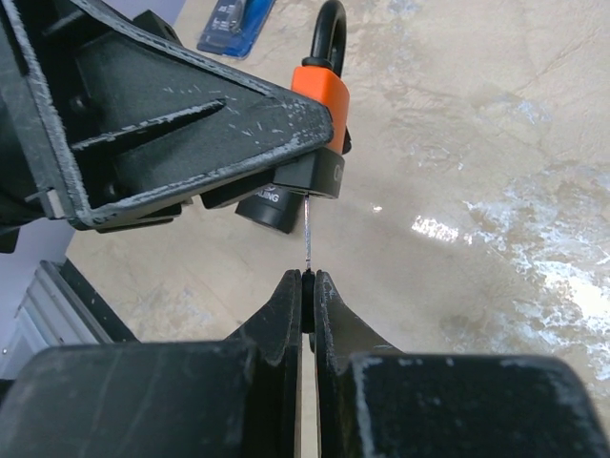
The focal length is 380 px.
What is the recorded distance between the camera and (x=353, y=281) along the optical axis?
29.9cm

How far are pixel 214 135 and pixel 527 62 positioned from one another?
0.254 meters

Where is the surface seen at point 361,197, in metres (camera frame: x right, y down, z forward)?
(0.041, -0.030, 0.311)

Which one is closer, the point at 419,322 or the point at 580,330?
the point at 580,330

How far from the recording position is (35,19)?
11.5cm

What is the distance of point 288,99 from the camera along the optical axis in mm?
116

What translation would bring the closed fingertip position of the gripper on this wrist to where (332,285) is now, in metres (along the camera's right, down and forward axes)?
(0.008, -0.001, -0.024)

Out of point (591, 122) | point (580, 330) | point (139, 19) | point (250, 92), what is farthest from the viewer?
point (591, 122)

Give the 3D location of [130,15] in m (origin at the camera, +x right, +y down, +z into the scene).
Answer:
(-0.245, -0.294, 0.497)

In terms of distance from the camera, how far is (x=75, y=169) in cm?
11.2

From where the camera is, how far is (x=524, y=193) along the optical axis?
0.816ft

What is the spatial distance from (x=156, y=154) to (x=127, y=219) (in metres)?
0.025

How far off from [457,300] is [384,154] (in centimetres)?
13.0

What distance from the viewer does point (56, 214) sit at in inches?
4.73

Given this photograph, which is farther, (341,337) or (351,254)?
(351,254)

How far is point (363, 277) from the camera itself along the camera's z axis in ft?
0.966

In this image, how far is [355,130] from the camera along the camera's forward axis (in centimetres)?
32.9

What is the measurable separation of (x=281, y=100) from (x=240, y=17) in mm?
389

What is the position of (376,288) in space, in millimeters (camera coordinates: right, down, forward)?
(49, 41, 287)

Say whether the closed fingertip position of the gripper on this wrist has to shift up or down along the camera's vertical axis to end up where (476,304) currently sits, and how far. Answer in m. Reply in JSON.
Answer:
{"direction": "down", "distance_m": 0.029}

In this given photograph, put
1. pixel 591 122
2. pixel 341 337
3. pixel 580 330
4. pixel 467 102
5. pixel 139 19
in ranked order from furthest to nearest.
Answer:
pixel 467 102, pixel 591 122, pixel 580 330, pixel 139 19, pixel 341 337

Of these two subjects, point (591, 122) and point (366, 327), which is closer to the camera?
point (366, 327)

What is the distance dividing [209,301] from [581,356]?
0.996 feet

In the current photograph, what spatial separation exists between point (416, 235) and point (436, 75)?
0.433 ft

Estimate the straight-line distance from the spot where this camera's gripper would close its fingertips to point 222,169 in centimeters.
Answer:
5.7

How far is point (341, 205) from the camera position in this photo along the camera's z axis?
0.319 metres

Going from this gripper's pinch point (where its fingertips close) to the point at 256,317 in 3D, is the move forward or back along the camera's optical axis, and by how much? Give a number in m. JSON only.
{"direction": "back", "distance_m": 0.053}
